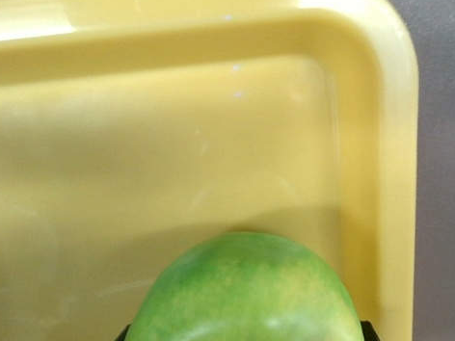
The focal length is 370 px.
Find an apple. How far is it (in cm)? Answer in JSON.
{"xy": [245, 336], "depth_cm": 10.4}
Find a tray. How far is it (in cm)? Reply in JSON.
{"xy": [147, 118], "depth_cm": 14.4}
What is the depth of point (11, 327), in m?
0.171
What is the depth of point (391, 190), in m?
0.132
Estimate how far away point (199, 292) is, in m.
0.109
